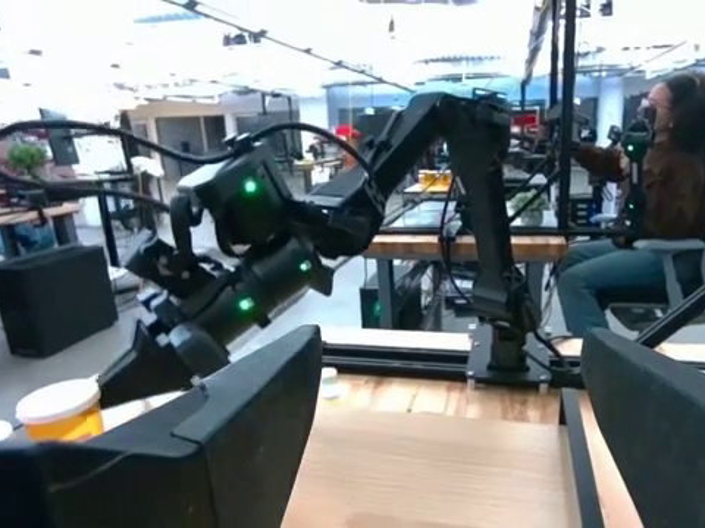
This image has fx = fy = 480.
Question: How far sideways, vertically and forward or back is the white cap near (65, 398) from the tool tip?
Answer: left by 245 mm / down by 133 mm / forward by 166 mm

